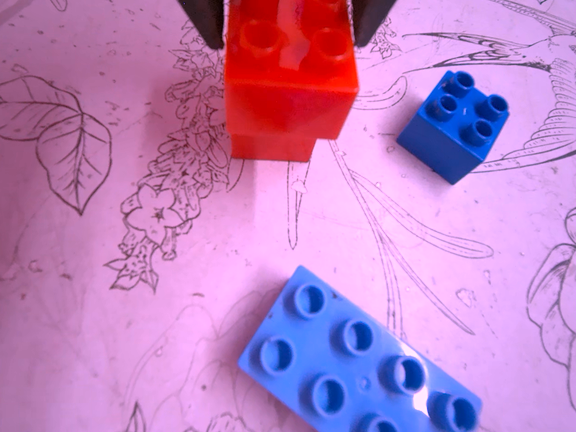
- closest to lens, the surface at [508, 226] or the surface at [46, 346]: The surface at [46, 346].
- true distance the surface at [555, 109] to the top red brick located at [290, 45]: 0.17 metres.
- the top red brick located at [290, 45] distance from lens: 0.08 metres.
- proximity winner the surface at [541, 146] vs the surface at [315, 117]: The surface at [315, 117].
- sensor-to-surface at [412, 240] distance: 0.12 metres.
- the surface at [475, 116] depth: 0.13 metres.
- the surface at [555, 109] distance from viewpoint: 0.16 metres.
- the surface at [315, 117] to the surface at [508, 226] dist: 0.11 metres.
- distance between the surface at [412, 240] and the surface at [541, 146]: 0.09 metres.
